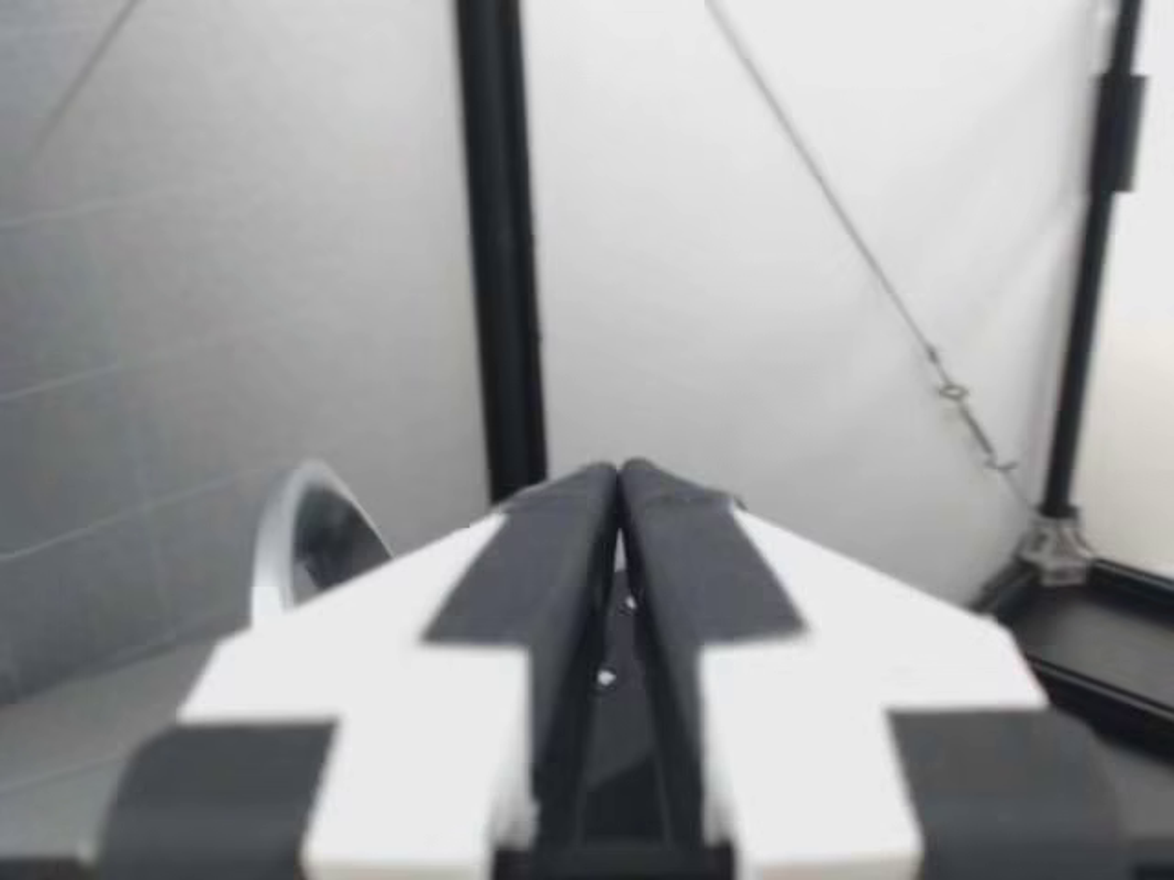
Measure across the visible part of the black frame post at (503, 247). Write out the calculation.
True size ≈ 2.2 cm
Edges: (473, 250), (530, 246)
Size in pixels = √((530 - 473)² + (250 - 246)²) = 57 px
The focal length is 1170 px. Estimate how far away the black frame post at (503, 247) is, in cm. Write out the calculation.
Depth = focal length · true size / size in pixels = 1170 · 2.2 / 57 = 45.2 cm
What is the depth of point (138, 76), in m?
0.337
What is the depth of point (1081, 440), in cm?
83.0
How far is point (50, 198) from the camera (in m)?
0.330
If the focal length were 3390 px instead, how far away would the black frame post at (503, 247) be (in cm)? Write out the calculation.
Depth = focal length · true size / size in pixels = 3390 · 2.2 / 57 = 130.8 cm
